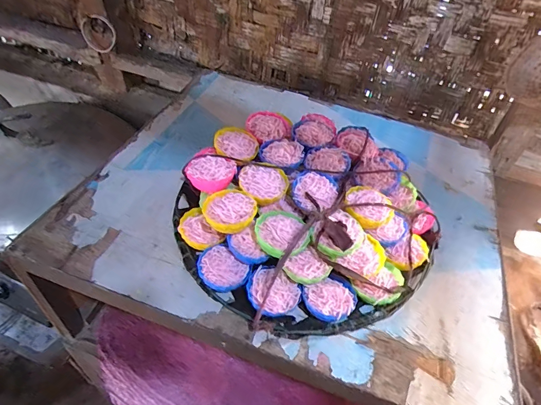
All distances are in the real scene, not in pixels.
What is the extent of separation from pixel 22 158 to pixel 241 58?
545 mm

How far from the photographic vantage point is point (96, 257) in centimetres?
43.6

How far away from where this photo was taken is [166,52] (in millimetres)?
958

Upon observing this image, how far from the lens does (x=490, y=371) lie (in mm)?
399

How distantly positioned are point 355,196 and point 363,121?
30.9cm

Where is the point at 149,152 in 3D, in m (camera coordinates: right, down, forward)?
(-0.195, -0.081, 0.587)

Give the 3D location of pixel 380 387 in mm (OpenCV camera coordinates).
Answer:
(114, 191, 376)

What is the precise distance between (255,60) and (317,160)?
21.06 inches

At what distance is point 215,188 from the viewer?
443 mm

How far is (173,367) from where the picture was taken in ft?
1.95

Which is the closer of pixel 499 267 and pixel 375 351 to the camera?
pixel 375 351

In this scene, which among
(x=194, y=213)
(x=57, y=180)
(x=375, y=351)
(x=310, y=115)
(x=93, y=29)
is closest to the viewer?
(x=375, y=351)

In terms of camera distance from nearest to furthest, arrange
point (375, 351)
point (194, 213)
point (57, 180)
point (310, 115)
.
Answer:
point (375, 351) < point (194, 213) < point (310, 115) < point (57, 180)

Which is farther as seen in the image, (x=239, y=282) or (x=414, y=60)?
(x=414, y=60)

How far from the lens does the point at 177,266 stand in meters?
0.44

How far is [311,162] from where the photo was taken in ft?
1.62

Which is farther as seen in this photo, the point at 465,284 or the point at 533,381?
the point at 533,381

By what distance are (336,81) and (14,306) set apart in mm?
958

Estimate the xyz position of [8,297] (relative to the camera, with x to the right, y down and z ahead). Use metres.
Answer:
(-0.627, 0.229, 0.871)

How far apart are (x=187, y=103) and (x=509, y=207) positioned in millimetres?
731

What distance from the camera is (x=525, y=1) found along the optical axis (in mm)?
673

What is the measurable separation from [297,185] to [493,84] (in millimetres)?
615

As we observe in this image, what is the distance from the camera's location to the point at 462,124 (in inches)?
34.57
